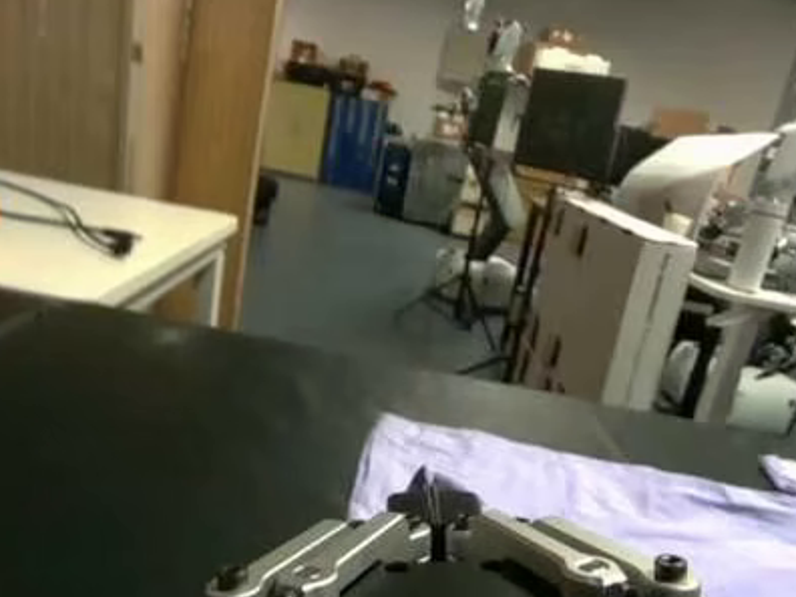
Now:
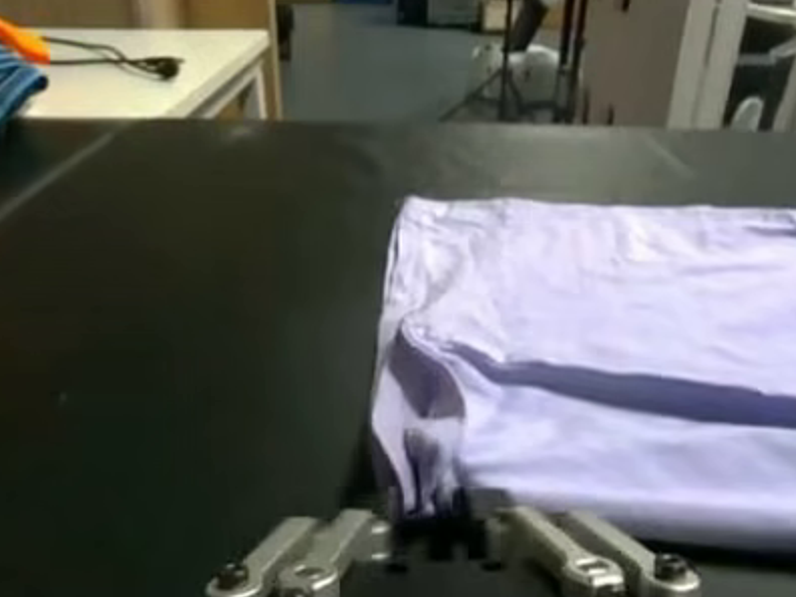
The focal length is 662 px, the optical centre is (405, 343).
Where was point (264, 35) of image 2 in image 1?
[233, 221]
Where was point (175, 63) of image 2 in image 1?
[132, 239]
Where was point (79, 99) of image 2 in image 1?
[16, 264]
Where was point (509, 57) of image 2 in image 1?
[470, 263]
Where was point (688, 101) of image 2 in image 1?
[631, 349]
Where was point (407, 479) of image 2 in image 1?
out of view
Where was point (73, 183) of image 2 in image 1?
out of view
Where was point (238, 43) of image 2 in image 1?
[203, 227]
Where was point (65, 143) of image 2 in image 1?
out of view
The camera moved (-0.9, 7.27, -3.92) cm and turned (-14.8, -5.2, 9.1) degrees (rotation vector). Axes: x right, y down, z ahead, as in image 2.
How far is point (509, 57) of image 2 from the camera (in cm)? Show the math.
Match in image 1: (470, 263)
Lens distortion: small
Corrected for the turn = (470, 263) rotated by (14.8, 5.2, -9.1) degrees = (509, 63)
Disparity in y = 63 - 57 = 6 px, too small to triangulate
Depth by eye ≈ 356.7 cm
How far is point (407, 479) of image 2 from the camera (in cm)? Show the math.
Match in image 1: out of view, so can't triangulate
Depth by eye ≈ 26.1 cm
